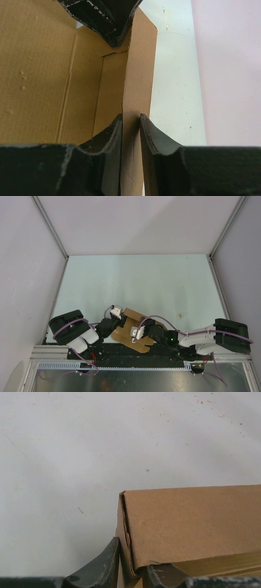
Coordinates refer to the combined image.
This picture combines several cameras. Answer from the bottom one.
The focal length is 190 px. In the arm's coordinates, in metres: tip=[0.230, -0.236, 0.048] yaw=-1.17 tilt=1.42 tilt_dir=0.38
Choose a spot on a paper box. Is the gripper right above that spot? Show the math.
Paper box: pixel (202, 520)
Going straight down, the gripper lands at: (130, 529)
Gap right in the picture ≈ 0.038 m
Gap up in the picture ≈ -0.013 m (measured parallel to the ground, though from here the point appears above the landing spot)
Picture right, in the arm's axes = (cos(yaw), sin(yaw)) = (cos(-1.17), sin(-1.17)) = (0.390, -0.921)
Picture up, in the arm's axes = (-sin(yaw), cos(yaw)) = (0.921, 0.390)
Move = gap right × picture right + gap up × picture up = 0.038 × (0.390, -0.921) + (-0.013) × (0.921, 0.390) = (0.003, -0.040) m
Goal = tip + move = (0.230, -0.236) + (0.003, -0.040) = (0.233, -0.276) m
Distance to move = √(0.003² + (-0.040)²) = 0.040 m
Lined up (within 0.02 m)? 0.040 ≥ 0.02, so no
